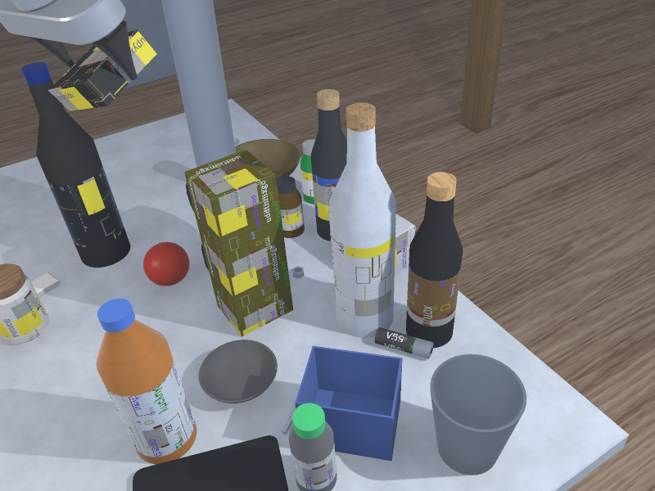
**Question:** From the camera, how far is the battery seen at (404, 343) (centimetres)? Roughly is fine.
**Answer:** 71

**Question:** What is the depth value of the bin seen at (355, 392) (centimetres)? Roughly is fine.
**Answer:** 67

**Question:** Could you estimate how far the box seen at (242, 239) is from the camera (centimetres)? Roughly is fine.
**Answer:** 67

**Question:** which one closer to camera, the point at (463, 105) or the point at (150, 316)?
**Answer:** point at (150, 316)

**Question:** Which is the far one, the point at (492, 98) or the bowl seen at (237, 371)?
**Answer:** point at (492, 98)

**Question:** How far does the camera sit from the point at (652, 241) (centimetres)? Roughly is fine.
**Answer:** 180

**Question:** How much farther off is the point at (24, 131) than the point at (402, 245) (centimetres)? Roughly is fine.
**Answer:** 181

